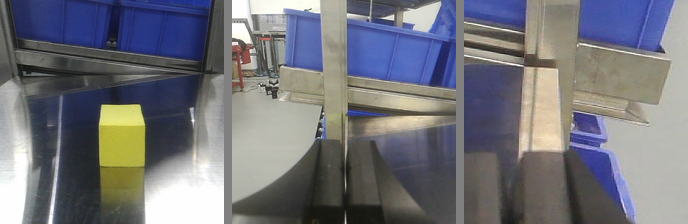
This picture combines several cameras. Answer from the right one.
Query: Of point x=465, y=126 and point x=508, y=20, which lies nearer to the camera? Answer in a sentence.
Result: Between point x=508, y=20 and point x=465, y=126, the nearer to the camera turns out to be point x=465, y=126.
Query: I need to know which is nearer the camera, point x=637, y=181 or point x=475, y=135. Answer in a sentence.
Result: The nearer to the camera, of point x=637, y=181 and point x=475, y=135, is point x=475, y=135.
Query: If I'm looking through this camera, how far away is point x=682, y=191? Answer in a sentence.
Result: The scene depth at point x=682, y=191 is 171.3 centimetres.
